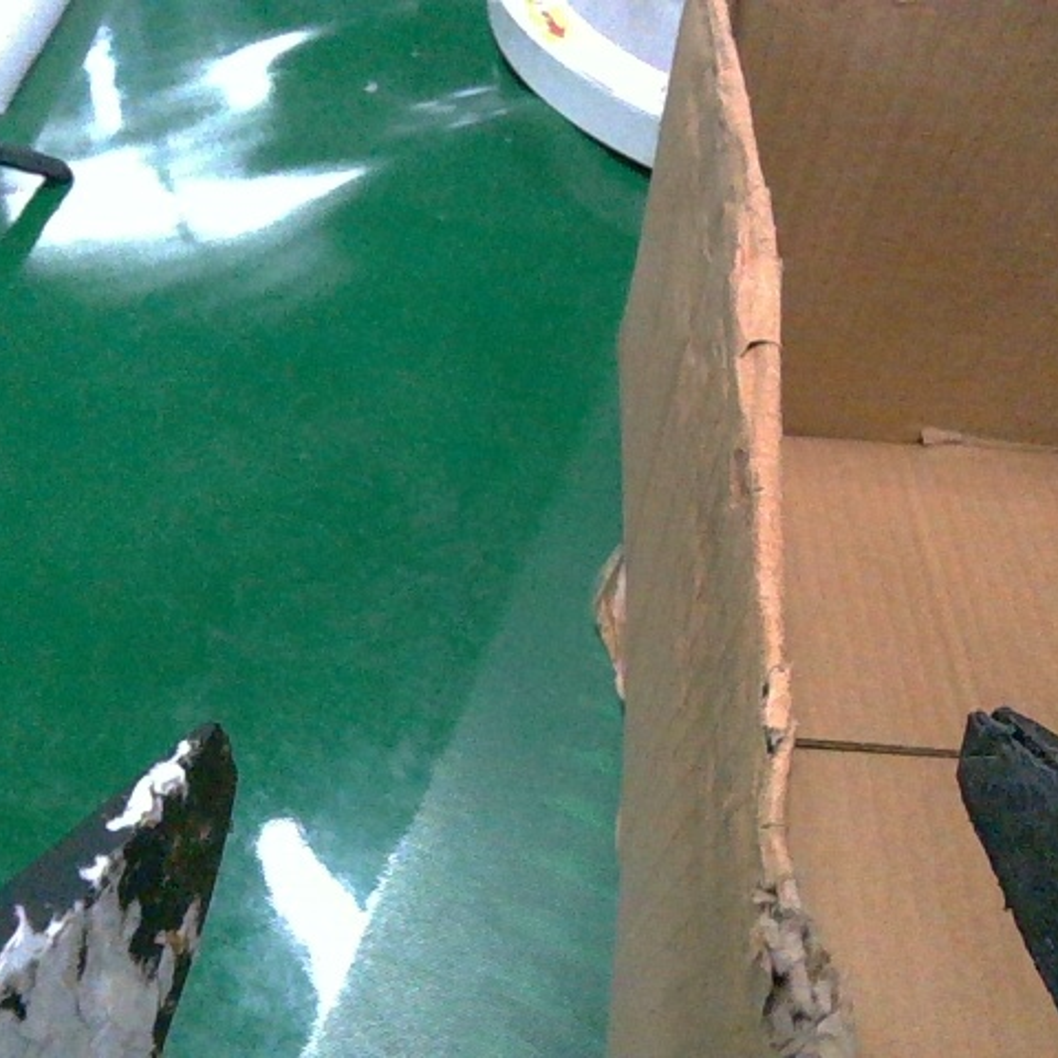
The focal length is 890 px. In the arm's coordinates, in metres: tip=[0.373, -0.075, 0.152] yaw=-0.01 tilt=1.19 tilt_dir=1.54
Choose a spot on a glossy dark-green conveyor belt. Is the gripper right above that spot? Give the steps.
Glossy dark-green conveyor belt: pixel (245, 486)
Spot straight below the gripper: (539, 1043)
Error right in the picture ~ -0.121 m
Error up in the picture ~ 0.211 m
Picture right, in the arm's axes = (cos(yaw), sin(yaw)) = (cos(-0.01), sin(-0.01)) = (1.000, -0.010)
Picture up, in the arm's axes = (-sin(yaw), cos(yaw)) = (0.010, 1.000)
Move = error right * picture right + error up * picture up = -0.121 * (1.000, -0.010) + 0.211 * (0.010, 1.000) = (-0.119, 0.212) m
Goal = tip + move = (0.373, -0.075) + (-0.119, 0.212) = (0.254, 0.137) m
Length of the move = sqrt((-0.119)**2 + 0.212**2) = 0.243 m
Lined up (within 0.02 m)? 0.243 >= 0.02, so no
